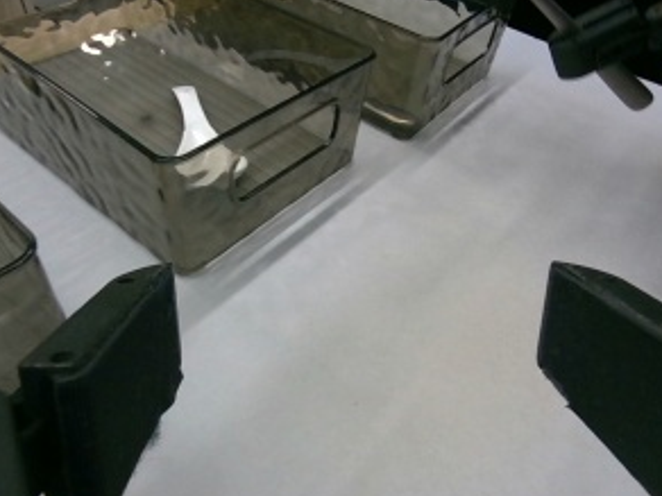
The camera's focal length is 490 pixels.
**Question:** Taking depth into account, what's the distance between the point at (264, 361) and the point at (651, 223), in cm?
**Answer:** I get 27.5 cm.

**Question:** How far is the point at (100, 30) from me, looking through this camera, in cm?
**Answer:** 40.8 cm or so.

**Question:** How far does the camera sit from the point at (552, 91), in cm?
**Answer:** Looks like 44.2 cm.

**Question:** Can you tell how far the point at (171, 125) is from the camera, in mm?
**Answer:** Somewhere near 339 mm.

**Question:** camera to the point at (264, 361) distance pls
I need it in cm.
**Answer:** 22.8 cm or so.

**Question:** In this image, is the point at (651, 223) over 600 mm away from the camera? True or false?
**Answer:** false

